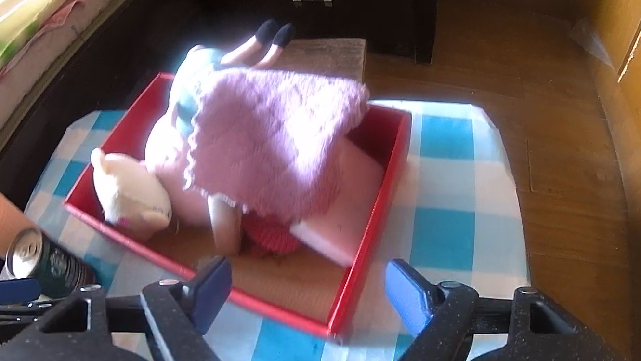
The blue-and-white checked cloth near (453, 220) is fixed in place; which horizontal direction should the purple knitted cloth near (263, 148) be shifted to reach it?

right

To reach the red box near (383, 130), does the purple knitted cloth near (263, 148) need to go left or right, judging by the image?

right

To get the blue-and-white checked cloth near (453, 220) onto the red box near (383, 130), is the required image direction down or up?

up

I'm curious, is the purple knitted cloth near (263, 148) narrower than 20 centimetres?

yes

